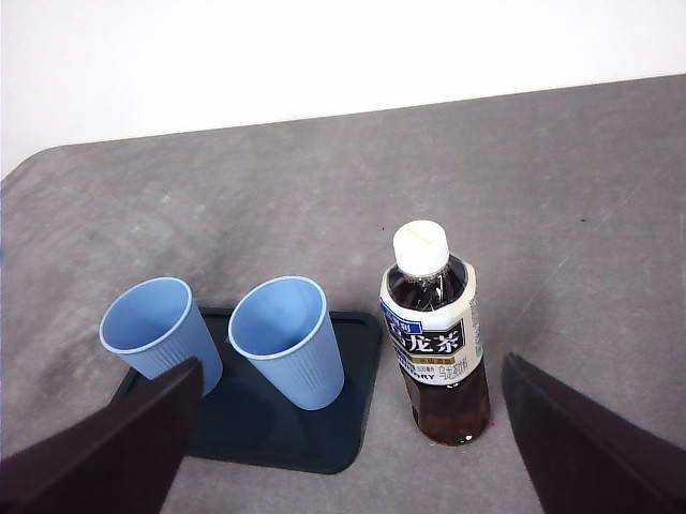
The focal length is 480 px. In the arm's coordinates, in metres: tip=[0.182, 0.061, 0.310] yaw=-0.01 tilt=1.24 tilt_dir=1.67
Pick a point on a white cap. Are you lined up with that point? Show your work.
White cap: pixel (420, 245)
Where the gripper would land if it went straight down: below the picture
Gap right in the picture ~ 0.016 m
Gap up in the picture ~ 0.134 m
Picture right, in the arm's axes = (cos(yaw), sin(yaw)) = (cos(-0.01), sin(-0.01)) = (1.000, -0.010)
Picture up, in the arm's axes = (-sin(yaw), cos(yaw)) = (0.010, 1.000)
Move = gap right * picture right + gap up * picture up = 0.016 * (1.000, -0.010) + 0.134 * (0.010, 1.000) = (0.017, 0.134) m
Goal = tip + move = (0.182, 0.061) + (0.017, 0.134) = (0.199, 0.195) m
Distance to move = sqrt(0.017**2 + 0.134**2) = 0.135 m
Lined up (within 0.02 m)? 0.135 >= 0.02, so no
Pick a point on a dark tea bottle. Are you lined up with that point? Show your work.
Dark tea bottle: pixel (430, 286)
Where the gripper would land if it went straight down: below the picture
Gap right in the picture ~ 0.016 m
Gap up in the picture ~ 0.127 m
Picture right, in the arm's axes = (cos(yaw), sin(yaw)) = (cos(-0.01), sin(-0.01)) = (1.000, -0.010)
Picture up, in the arm's axes = (-sin(yaw), cos(yaw)) = (0.010, 1.000)
Move = gap right * picture right + gap up * picture up = 0.016 * (1.000, -0.010) + 0.127 * (0.010, 1.000) = (0.017, 0.127) m
Goal = tip + move = (0.182, 0.061) + (0.017, 0.127) = (0.199, 0.188) m
Distance to move = sqrt(0.017**2 + 0.127**2) = 0.128 m
Lined up (within 0.02 m)? 0.128 >= 0.02, so no
